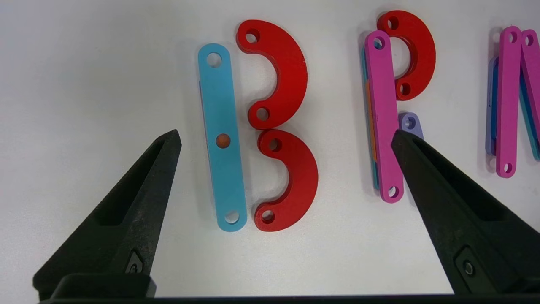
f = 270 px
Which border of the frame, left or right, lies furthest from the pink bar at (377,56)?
Left.
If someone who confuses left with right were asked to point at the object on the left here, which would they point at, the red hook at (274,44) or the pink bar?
The pink bar.
